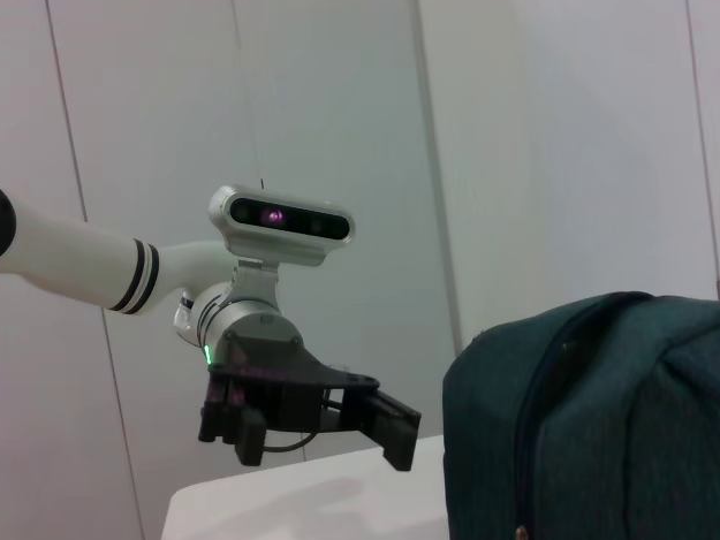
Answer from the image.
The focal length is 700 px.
[INFO] the bag at x=591, y=431 range from camera: 31.1 centimeters.
[INFO] real distance the bag at x=591, y=431 to point x=484, y=15: 92.6 centimeters.
[INFO] point x=153, y=237–point x=220, y=256 distance: 86.2 centimeters.
[INFO] point x=220, y=256 depth from viewpoint: 59.8 centimeters.
